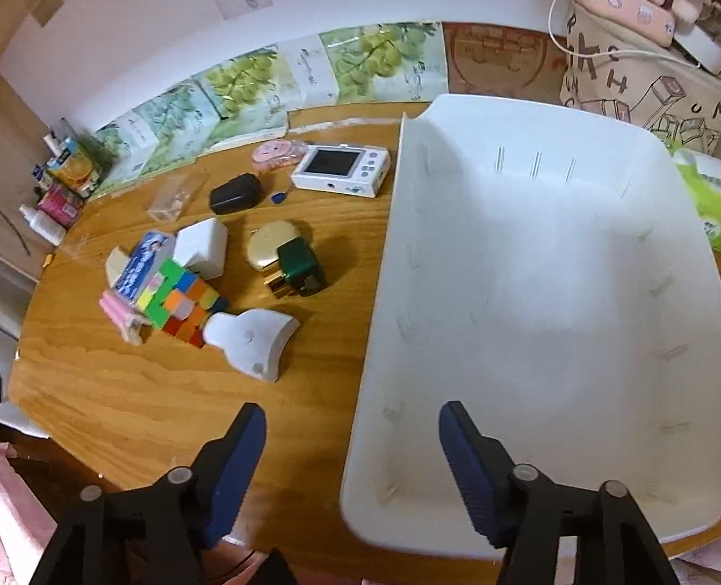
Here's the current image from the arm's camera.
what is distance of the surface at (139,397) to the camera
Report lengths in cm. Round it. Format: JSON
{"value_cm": 27}
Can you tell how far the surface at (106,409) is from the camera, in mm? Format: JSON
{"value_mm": 274}
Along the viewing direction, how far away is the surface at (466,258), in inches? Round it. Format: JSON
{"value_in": 10}
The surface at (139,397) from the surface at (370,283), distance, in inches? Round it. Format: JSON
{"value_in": 10}
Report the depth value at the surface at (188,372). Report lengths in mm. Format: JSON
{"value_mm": 270}
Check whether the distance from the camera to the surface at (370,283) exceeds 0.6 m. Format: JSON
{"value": false}
